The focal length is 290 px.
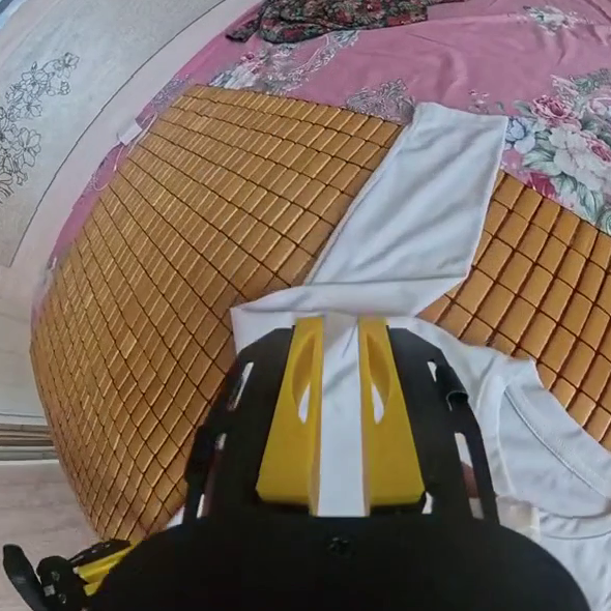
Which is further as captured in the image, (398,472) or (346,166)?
(346,166)

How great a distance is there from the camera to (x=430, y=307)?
9.98 inches

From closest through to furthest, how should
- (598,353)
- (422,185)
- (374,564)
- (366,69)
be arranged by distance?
(374,564) < (598,353) < (422,185) < (366,69)

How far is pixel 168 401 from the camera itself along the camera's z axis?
1.162ft

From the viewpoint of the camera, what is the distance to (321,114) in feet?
1.254

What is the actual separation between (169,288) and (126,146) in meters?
0.521

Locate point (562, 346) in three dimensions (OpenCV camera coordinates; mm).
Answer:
(230, 35, 194)

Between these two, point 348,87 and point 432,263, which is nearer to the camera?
point 432,263

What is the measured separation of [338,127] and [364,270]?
0.224 m

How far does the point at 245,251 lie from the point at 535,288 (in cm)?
32.6

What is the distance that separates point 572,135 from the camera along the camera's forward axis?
0.751ft

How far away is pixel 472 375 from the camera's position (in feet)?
0.696

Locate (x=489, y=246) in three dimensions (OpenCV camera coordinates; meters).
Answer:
(0.178, -0.060, 0.246)

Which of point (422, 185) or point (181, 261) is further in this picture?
point (181, 261)

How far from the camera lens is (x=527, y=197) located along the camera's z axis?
0.785 ft

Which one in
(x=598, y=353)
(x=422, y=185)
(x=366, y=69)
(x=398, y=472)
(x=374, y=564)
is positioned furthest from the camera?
(x=366, y=69)

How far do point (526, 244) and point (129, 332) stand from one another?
53.9cm

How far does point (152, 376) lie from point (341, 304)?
0.285 meters

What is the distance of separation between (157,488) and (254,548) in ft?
1.324

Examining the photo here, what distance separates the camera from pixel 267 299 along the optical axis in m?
0.311

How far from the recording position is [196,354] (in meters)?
0.348

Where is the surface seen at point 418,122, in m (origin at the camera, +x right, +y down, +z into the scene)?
(0.134, -0.230, 0.305)

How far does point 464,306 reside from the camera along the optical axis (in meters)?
0.241
